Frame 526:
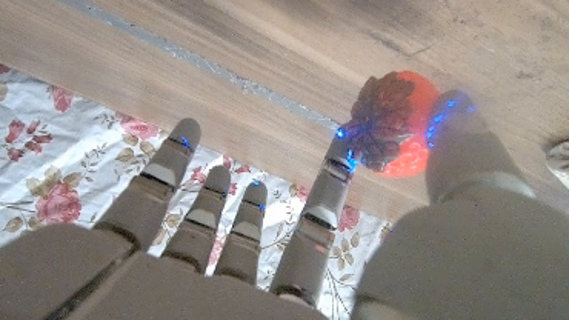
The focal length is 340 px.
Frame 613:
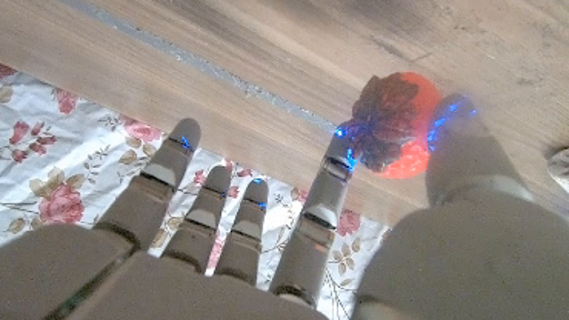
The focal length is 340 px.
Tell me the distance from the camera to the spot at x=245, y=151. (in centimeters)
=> around 47 centimeters
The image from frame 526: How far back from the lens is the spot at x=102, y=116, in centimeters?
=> around 49 centimeters
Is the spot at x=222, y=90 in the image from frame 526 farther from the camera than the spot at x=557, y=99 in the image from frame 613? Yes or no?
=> yes
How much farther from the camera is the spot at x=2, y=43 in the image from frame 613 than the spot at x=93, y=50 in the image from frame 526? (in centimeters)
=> 5 centimeters
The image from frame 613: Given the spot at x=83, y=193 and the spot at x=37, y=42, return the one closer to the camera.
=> the spot at x=37, y=42
